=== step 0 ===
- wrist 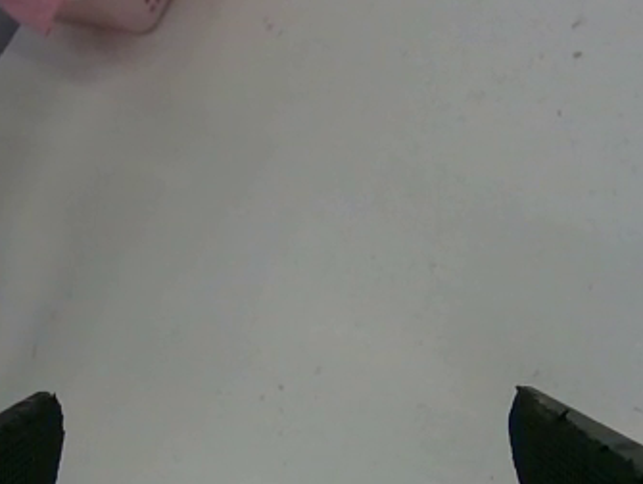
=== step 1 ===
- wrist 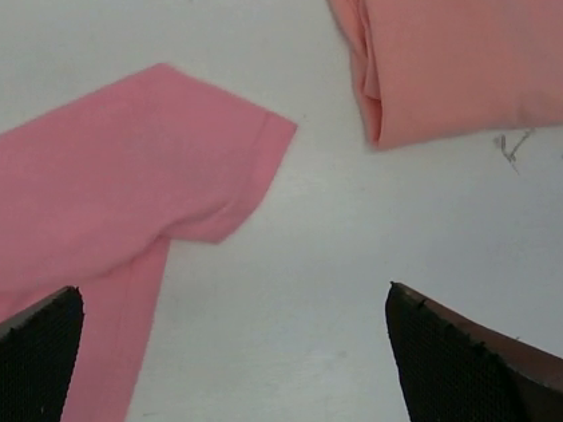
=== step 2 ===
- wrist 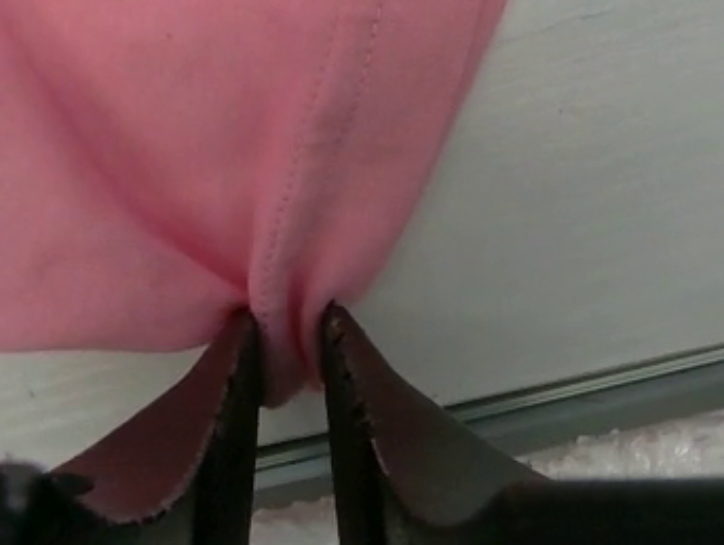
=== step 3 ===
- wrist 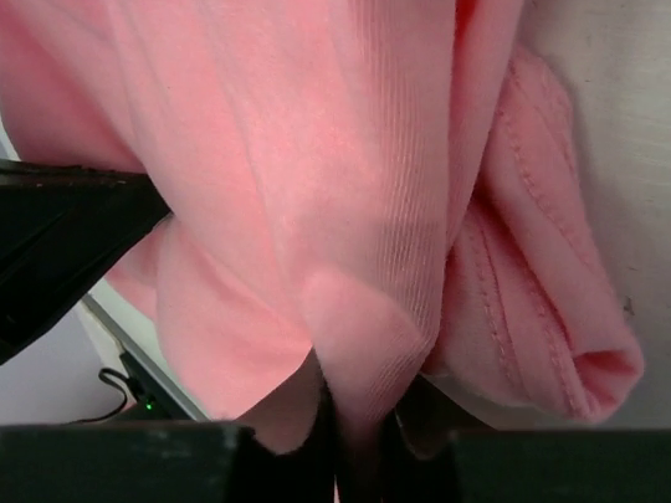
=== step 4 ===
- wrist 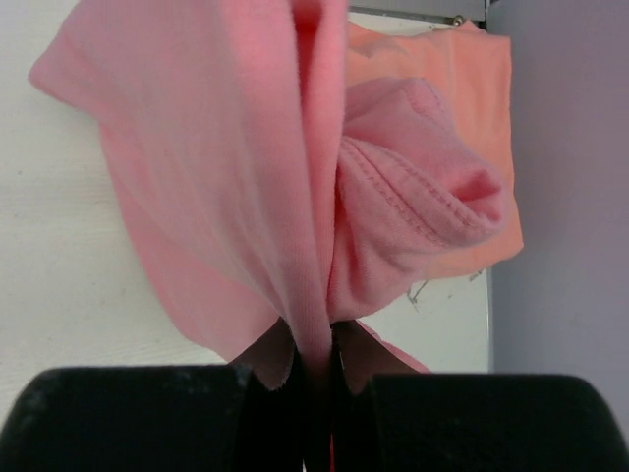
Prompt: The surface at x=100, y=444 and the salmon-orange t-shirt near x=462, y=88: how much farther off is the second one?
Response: 31.7 cm

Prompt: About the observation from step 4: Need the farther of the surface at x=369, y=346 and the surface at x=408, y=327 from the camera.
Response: The surface at x=408, y=327

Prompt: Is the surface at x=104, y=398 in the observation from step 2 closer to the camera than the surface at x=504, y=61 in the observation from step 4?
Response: Yes

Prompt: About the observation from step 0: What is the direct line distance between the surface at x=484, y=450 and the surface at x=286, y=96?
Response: 32.6 cm

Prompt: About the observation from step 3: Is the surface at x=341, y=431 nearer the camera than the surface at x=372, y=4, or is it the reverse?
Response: The surface at x=372, y=4

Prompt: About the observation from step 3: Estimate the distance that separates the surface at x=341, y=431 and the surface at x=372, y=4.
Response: 7.4 cm

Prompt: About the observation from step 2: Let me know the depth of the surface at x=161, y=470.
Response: 8.2 cm

